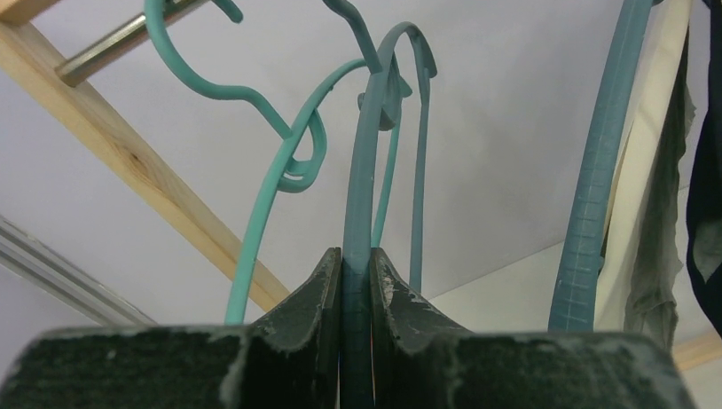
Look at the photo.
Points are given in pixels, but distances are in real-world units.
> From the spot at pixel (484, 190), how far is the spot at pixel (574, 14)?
24.1 cm
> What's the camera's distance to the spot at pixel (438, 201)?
56.1 cm
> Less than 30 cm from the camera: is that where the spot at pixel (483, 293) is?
no
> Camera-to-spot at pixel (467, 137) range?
50.9 cm
